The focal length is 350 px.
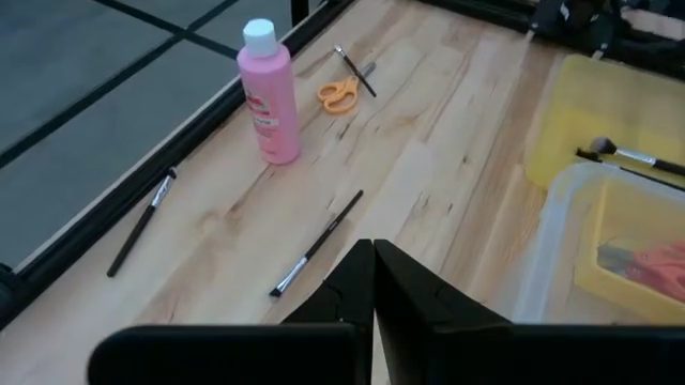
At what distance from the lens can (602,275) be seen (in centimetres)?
30.7

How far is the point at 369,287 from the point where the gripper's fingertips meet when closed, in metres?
0.04

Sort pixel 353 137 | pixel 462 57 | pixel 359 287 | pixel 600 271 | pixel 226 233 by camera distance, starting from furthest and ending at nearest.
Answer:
pixel 462 57 > pixel 353 137 > pixel 226 233 > pixel 600 271 > pixel 359 287

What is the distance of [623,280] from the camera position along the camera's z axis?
30.2cm

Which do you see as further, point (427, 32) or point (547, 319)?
point (427, 32)

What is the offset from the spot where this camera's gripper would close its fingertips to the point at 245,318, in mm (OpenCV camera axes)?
(-103, 96, 215)

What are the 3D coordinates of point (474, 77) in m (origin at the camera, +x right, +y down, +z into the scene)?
(0.197, -0.180, 0.524)

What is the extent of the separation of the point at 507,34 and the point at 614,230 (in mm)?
379

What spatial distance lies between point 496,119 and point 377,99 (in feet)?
0.55

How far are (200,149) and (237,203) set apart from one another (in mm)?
100

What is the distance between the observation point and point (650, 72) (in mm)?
539

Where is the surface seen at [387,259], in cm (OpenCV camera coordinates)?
(1.1, 1.6, 8.9)

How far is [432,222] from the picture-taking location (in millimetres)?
386

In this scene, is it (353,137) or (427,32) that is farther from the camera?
(427,32)

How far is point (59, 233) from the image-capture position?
35.6 cm

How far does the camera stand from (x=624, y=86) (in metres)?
0.52

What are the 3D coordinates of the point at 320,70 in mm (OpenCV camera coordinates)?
(-37, -191, 526)

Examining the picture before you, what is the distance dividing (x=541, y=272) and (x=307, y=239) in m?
0.22

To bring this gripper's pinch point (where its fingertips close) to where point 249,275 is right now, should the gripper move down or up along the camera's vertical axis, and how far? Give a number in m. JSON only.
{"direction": "down", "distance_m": 0.061}

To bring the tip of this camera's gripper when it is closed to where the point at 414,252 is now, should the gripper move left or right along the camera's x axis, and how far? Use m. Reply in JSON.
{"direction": "right", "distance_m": 0.064}

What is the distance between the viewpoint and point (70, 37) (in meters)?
2.00

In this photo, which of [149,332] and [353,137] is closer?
[149,332]

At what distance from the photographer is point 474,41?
1.886ft

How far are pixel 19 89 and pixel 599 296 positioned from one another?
2480mm

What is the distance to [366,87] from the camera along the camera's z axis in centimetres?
49.5

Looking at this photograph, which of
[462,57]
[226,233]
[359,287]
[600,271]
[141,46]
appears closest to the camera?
[359,287]

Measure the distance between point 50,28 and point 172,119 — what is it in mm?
1172
